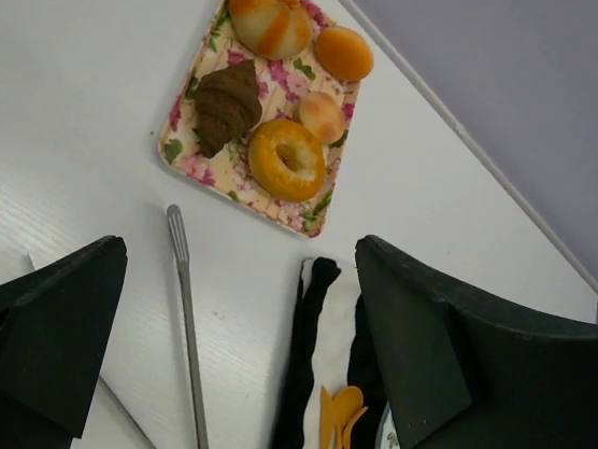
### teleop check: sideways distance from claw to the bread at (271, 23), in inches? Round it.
right 1

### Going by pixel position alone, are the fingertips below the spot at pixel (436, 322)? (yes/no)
no

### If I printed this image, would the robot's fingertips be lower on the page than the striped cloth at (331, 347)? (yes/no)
no

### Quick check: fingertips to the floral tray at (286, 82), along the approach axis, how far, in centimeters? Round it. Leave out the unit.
35

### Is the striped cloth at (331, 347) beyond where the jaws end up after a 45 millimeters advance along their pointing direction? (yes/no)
yes

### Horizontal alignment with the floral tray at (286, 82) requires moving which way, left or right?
right

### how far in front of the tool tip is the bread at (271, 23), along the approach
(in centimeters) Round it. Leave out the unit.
35

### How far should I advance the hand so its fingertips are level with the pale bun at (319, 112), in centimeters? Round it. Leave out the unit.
30

